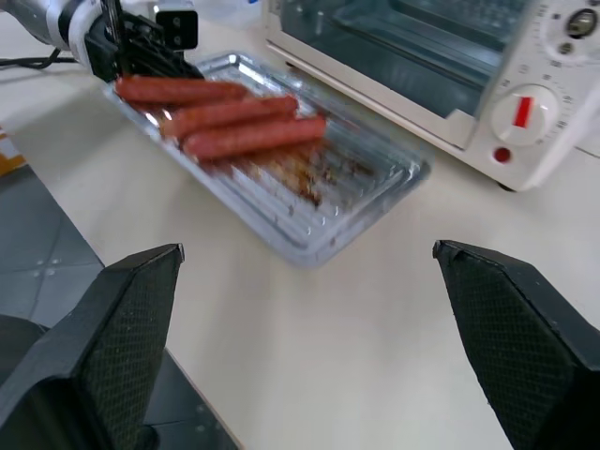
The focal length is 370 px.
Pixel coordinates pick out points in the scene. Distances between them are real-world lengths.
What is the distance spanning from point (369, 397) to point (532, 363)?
15.7 cm

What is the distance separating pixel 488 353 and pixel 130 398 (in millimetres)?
71

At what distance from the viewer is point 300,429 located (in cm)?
19.3

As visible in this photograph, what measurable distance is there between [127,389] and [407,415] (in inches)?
6.80

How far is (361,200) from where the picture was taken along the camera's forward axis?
278 millimetres

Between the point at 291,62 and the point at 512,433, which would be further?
the point at 291,62

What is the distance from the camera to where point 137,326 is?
72 millimetres

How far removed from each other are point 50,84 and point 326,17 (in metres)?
0.330

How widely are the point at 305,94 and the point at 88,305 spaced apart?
35.4 cm

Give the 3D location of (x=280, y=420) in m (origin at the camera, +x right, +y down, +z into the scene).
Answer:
(-0.008, 0.105, 0.196)

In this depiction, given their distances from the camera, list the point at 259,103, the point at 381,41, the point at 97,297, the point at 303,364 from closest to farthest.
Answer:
the point at 97,297, the point at 303,364, the point at 259,103, the point at 381,41

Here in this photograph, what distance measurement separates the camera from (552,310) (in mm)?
64

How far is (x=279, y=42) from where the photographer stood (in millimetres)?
412

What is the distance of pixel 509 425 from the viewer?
70 mm

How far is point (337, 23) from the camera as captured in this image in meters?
0.424

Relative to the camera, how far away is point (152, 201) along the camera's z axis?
1.014 ft

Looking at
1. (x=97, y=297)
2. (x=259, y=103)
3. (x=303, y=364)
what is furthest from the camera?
(x=259, y=103)

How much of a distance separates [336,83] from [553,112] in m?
0.187

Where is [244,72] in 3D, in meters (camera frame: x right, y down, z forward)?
(-0.057, -0.170, 0.410)

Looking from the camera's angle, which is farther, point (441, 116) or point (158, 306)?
point (441, 116)

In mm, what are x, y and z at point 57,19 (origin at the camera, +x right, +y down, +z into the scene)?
(-205, -178, 314)

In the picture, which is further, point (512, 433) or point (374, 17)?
point (374, 17)

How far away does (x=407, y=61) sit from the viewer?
0.381 metres
